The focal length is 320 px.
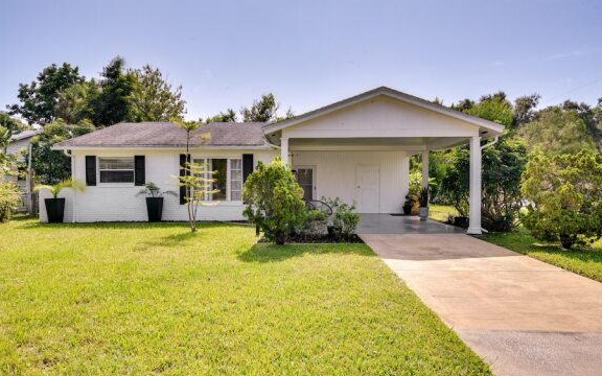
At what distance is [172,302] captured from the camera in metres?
4.13

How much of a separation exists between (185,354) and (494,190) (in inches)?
416

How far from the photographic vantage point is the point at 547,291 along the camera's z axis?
15.1 feet

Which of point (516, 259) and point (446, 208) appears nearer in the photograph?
point (516, 259)

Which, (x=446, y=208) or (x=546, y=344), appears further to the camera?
(x=446, y=208)

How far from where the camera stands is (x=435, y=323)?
3.51m

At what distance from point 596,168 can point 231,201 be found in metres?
10.8

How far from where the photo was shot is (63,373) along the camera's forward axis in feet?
8.65

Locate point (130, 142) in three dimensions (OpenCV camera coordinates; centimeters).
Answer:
(-656, -175, 1245)

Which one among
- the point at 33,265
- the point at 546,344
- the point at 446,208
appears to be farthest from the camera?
the point at 446,208

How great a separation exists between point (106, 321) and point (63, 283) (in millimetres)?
1931

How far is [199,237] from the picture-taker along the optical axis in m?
8.97

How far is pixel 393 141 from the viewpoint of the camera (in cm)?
1272

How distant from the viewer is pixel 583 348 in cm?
303

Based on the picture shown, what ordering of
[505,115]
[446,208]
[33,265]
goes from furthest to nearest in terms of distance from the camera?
[505,115], [446,208], [33,265]

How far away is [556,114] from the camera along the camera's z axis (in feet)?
99.7

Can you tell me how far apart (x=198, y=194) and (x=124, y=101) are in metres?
22.5

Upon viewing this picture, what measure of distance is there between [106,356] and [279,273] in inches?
113

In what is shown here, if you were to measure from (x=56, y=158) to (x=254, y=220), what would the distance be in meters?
14.0

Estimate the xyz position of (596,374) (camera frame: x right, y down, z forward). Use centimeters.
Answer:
(239, 151, 260)

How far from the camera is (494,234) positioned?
9.60 meters

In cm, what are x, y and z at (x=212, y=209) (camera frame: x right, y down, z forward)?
(-342, 83, 1253)
